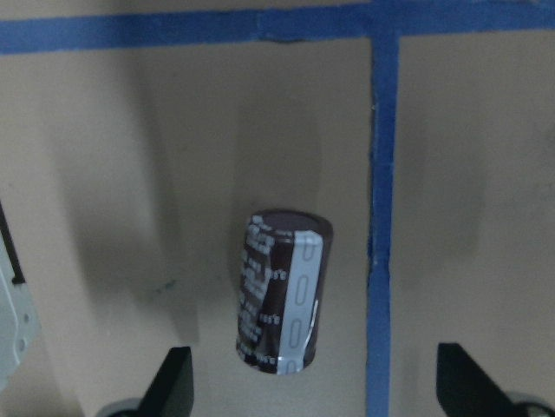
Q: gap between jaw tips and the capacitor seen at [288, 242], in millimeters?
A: Around 61 millimeters to the capacitor seen at [288, 242].
